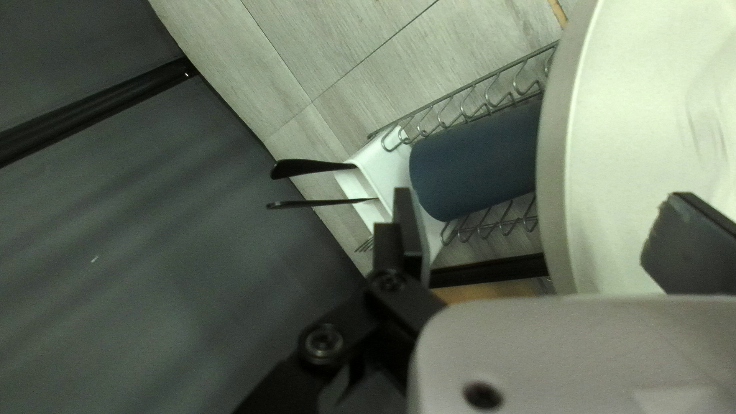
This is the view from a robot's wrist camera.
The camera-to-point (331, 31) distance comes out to 47.6cm.
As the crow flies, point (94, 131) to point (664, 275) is 70.0cm.
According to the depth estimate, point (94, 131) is 61.0cm from the camera.
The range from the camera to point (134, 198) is 60.6cm.
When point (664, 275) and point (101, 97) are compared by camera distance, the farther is point (101, 97).
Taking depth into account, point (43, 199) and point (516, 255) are 61.9cm apart.
